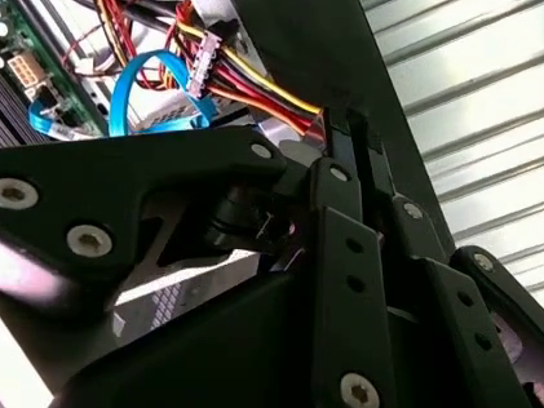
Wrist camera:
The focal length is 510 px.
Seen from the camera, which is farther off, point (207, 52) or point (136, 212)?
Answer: Point (207, 52)
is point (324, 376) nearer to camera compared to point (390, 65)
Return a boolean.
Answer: True
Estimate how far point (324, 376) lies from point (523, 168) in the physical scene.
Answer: 36.0 cm
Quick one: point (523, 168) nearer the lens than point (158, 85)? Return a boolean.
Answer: False
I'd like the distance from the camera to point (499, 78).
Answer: 33.5 cm
